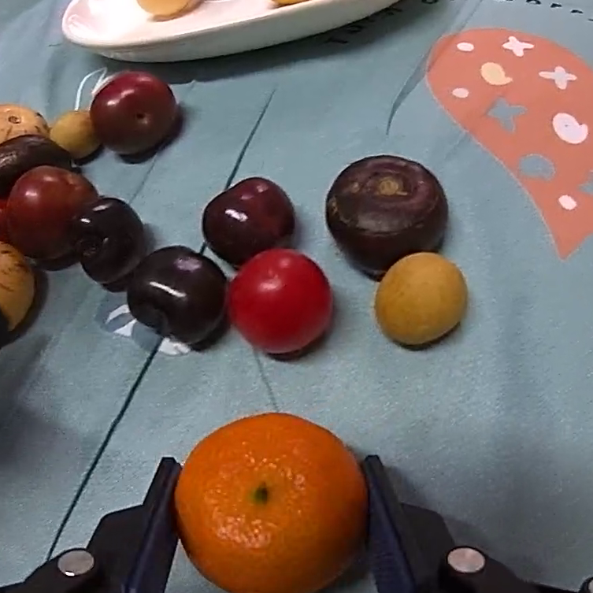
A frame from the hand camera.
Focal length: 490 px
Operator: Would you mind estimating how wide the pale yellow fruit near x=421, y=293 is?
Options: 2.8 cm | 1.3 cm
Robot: 2.8 cm
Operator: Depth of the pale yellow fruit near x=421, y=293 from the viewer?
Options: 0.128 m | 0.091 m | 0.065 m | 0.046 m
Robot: 0.128 m
